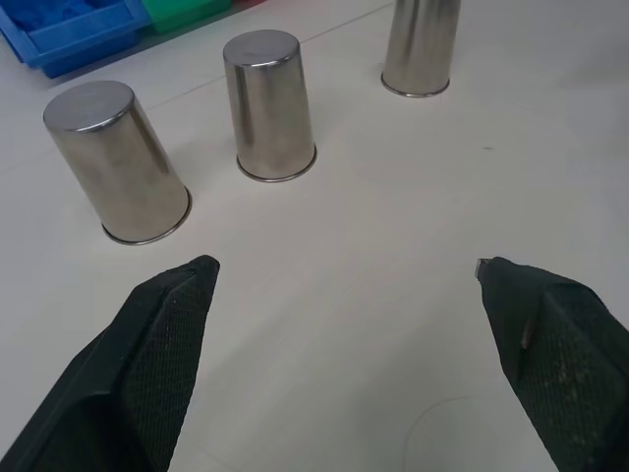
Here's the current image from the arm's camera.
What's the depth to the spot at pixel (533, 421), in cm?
7.5 centimeters
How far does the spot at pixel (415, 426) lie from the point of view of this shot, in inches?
6.2 inches
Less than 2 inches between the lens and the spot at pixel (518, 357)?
no
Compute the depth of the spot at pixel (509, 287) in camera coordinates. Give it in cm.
8.3 centimeters
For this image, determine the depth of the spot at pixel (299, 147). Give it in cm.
25.9 centimeters
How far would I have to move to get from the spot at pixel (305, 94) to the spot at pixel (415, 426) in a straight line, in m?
0.197 meters
